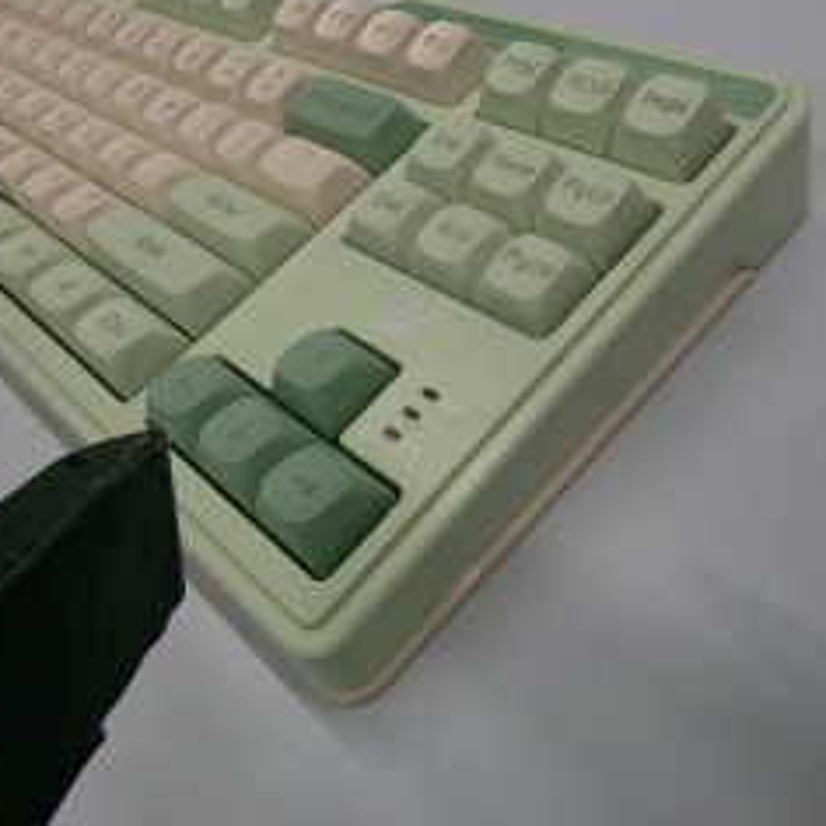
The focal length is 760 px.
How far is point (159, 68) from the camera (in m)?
0.227
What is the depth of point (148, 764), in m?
0.132
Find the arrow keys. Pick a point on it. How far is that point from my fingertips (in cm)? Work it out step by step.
Where the fingertips would meet: at (524, 450), depth ≈ 11.2 cm
Arrow keys: at (271, 446), depth ≈ 13.1 cm
Forward = object depth - fingertip depth = 13.1 - 11.2 = 1.9 cm
Right of the fingertips ≈ -4.2 cm
Down from the fingertips ≈ 0.0 cm
Total distance = √(forward² + right² + down²) = √(1.9² + (-4.2)² + 0.0²) = 4.6 cm
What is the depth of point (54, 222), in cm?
19.3
